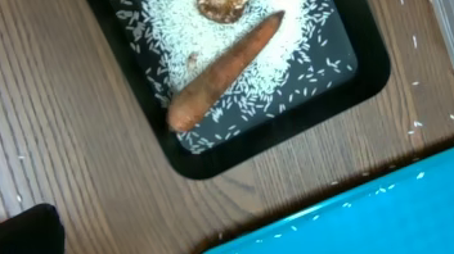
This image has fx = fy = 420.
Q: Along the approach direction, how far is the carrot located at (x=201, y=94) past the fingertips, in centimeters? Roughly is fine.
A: 21
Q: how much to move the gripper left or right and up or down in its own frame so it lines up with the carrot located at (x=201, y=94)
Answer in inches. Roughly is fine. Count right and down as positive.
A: [-2, 3]
